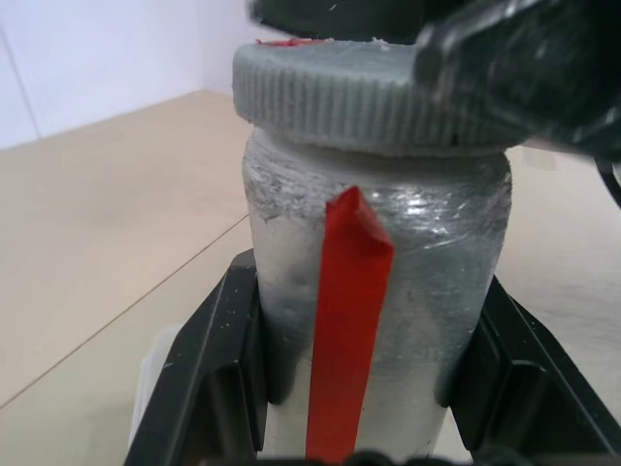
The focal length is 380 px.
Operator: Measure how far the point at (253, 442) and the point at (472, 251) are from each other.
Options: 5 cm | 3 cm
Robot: 5 cm
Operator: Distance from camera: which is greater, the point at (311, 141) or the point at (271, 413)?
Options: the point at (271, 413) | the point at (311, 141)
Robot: the point at (271, 413)
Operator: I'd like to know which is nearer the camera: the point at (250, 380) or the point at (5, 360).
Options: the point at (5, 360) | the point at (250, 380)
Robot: the point at (250, 380)
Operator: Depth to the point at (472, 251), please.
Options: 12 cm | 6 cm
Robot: 6 cm
